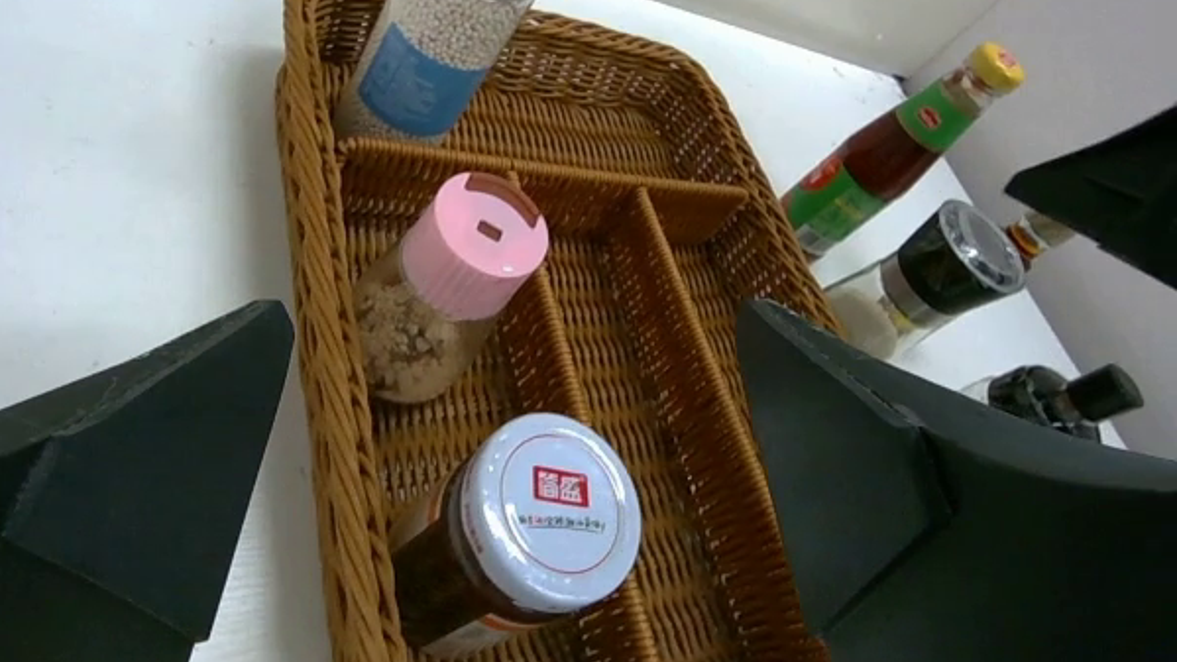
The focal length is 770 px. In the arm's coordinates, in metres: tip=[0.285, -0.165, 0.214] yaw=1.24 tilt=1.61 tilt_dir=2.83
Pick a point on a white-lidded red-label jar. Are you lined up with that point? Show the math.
White-lidded red-label jar: pixel (519, 529)
Where the gripper would land if lowered vertically: (270, 598)
Offset right in the image ~ 0.052 m
Offset up in the image ~ 0.001 m
Image right, in the arm's axes = (cos(yaw), sin(yaw)) = (cos(1.24), sin(1.24)) = (0.325, 0.946)
Image up, in the arm's axes = (-sin(yaw), cos(yaw)) = (-0.946, 0.325)
Move = offset right * image right + offset up * image up = 0.052 * (0.325, 0.946) + 0.001 * (-0.946, 0.325) = (0.016, 0.050) m
Target = tip + move = (0.285, -0.165) + (0.016, 0.050) = (0.301, -0.115) m
Distance to move = sqrt(0.016**2 + 0.050**2) = 0.052 m
Lined up (within 0.02 m)? 0.052 >= 0.02, so no
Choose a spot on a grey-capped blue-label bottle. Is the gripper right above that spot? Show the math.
Grey-capped blue-label bottle: pixel (445, 18)
Where the gripper would land if lowered vertically: (270, 598)
Offset right in the image ~ -0.002 m
Offset up in the image ~ 0.206 m
Image right, in the arm's axes = (cos(yaw), sin(yaw)) = (cos(1.24), sin(1.24)) = (0.325, 0.946)
Image up, in the arm's axes = (-sin(yaw), cos(yaw)) = (-0.946, 0.325)
Move = offset right * image right + offset up * image up = -0.002 * (0.325, 0.946) + 0.206 * (-0.946, 0.325) = (-0.196, 0.065) m
Target = tip + move = (0.285, -0.165) + (-0.196, 0.065) = (0.089, -0.100) m
Distance to move = sqrt((-0.196)**2 + 0.065**2) = 0.206 m
Lined up (within 0.02 m)? 0.206 >= 0.02, so no
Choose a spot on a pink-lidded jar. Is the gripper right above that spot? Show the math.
Pink-lidded jar: pixel (445, 279)
Where the gripper would land if lowered vertically: (270, 598)
Offset right in the image ~ 0.019 m
Offset up in the image ~ 0.085 m
Image right, in the arm's axes = (cos(yaw), sin(yaw)) = (cos(1.24), sin(1.24)) = (0.325, 0.946)
Image up, in the arm's axes = (-sin(yaw), cos(yaw)) = (-0.946, 0.325)
Move = offset right * image right + offset up * image up = 0.019 * (0.325, 0.946) + 0.085 * (-0.946, 0.325) = (-0.074, 0.046) m
Target = tip + move = (0.285, -0.165) + (-0.074, 0.046) = (0.211, -0.119) m
Distance to move = sqrt((-0.074)**2 + 0.046**2) = 0.087 m
Lined up (within 0.02 m)? 0.087 >= 0.02, so no
